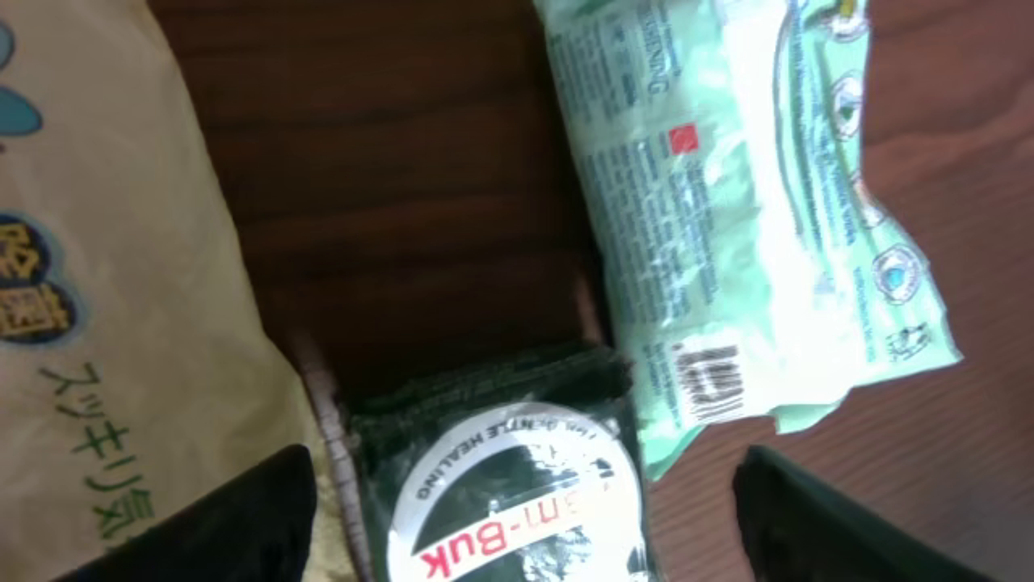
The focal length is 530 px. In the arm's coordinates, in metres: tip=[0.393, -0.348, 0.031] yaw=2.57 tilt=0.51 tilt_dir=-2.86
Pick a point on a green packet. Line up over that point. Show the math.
Green packet: pixel (496, 450)
Going straight down, the gripper lands at: (497, 455)
Error right in the picture ≈ 0.000 m
Error up in the picture ≈ 0.001 m
Picture right, in the arm's axes = (cos(yaw), sin(yaw)) = (cos(2.57), sin(2.57)) = (-0.841, 0.541)
Picture up, in the arm's axes = (-sin(yaw), cos(yaw)) = (-0.541, -0.841)
Move = error right · picture right + error up · picture up = 0.000 · (-0.841, 0.541) + 0.001 · (-0.541, -0.841) = (-0.001, -0.001) m
Goal = tip + move = (0.393, -0.348) + (-0.001, -0.001) = (0.392, -0.349) m
Distance to move = √((-0.001)² + (-0.001)²) = 0.001 m
Lined up to begin with (within 0.02 m)? 0.001 < 0.02, so yes
